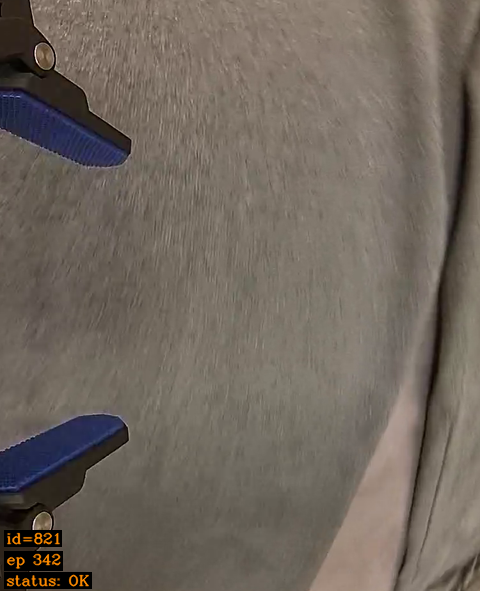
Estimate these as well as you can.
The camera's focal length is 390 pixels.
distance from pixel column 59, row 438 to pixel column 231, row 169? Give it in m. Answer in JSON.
{"answer_m": 0.134}

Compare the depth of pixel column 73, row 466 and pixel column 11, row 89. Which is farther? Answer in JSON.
{"answer": "pixel column 73, row 466"}

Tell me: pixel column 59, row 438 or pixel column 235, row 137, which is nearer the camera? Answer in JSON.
{"answer": "pixel column 59, row 438"}

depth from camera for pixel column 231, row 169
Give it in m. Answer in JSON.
{"answer_m": 0.176}

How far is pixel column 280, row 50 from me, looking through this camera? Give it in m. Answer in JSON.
{"answer_m": 0.171}

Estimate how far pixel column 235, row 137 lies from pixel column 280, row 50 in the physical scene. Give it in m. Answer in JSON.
{"answer_m": 0.055}

